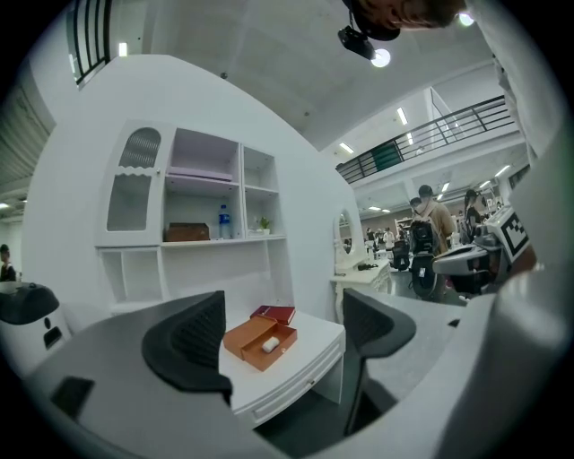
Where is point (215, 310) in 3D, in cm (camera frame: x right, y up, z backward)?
(-4.3, -5.1, -6.9)

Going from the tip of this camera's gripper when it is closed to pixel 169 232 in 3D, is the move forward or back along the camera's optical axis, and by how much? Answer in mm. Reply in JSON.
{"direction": "forward", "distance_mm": 392}

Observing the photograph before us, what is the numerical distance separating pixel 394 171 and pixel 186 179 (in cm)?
451.2

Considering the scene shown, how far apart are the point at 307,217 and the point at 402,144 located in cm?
422.7

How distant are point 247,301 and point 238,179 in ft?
2.687

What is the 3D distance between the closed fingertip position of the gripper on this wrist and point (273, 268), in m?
0.930

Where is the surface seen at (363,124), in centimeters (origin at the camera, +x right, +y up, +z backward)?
(276.6, 369.6, -374.1)

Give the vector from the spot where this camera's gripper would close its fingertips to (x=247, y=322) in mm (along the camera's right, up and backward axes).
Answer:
(-207, -443, -494)

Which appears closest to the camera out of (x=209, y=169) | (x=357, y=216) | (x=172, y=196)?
(x=172, y=196)

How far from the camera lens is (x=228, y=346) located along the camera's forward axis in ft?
1.450

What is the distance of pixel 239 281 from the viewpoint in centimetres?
87.3

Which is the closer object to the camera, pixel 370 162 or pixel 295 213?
pixel 295 213

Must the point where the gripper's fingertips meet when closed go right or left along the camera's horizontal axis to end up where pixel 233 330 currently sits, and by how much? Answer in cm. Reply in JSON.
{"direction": "left", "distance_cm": 25.9}

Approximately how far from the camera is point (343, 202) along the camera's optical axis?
1.992 metres

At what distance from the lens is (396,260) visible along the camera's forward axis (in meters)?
3.065

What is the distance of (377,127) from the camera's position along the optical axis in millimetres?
3671

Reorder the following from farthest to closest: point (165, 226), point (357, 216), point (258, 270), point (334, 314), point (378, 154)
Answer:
point (378, 154), point (357, 216), point (334, 314), point (258, 270), point (165, 226)

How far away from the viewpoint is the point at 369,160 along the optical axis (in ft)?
12.242

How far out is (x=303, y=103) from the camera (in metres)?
3.519

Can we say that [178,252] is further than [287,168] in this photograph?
No

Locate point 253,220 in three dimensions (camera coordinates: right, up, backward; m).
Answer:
(-0.233, 0.044, -0.938)

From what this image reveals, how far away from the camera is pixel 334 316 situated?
1.379m

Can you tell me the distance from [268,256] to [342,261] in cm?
100.1

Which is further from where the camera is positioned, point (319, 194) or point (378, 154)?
point (378, 154)

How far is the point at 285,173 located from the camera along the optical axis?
1322 mm

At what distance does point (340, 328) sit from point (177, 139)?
1358mm

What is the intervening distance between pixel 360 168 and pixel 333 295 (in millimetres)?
4258
